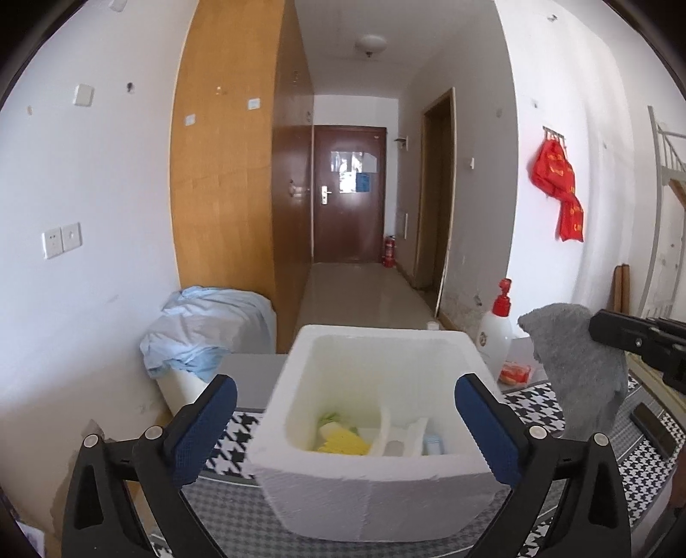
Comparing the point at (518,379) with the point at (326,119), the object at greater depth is the point at (326,119).
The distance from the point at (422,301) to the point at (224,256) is 2.0 m.
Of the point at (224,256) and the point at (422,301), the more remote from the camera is the point at (422,301).
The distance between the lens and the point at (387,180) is 3.5 m.
